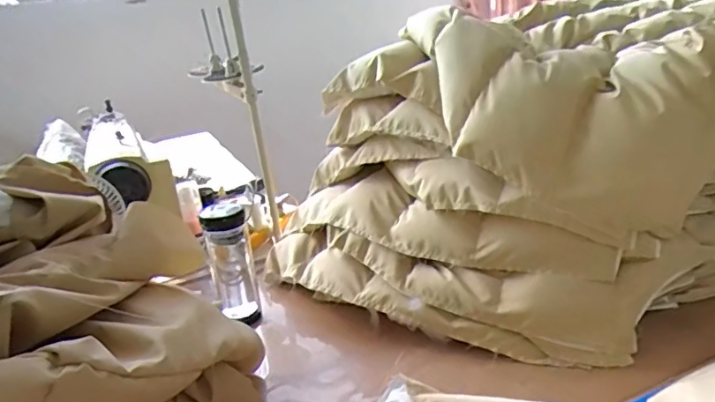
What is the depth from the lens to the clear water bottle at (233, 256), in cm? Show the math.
Edge pixels: (222, 202), (248, 324)
Physical span across the line of sight ≈ 19.0 cm
Apparent span = √((248 − 222)² + (324 − 202)²) = 125 px
Focal length ≈ 560 px
Distance = focal length × physical span ÷ apparent span = 560 × 19.0 ÷ 125 = 85.1 cm
